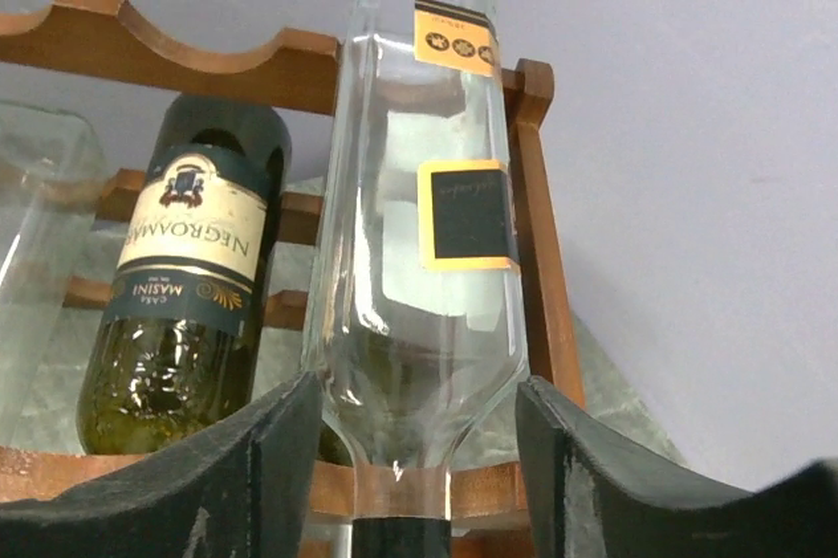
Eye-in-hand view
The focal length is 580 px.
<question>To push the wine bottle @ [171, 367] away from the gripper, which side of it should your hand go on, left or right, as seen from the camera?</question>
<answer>Right</answer>
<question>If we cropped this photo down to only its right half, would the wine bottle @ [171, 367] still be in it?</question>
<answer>No</answer>
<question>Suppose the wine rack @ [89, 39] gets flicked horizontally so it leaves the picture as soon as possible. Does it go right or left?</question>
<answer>Left</answer>
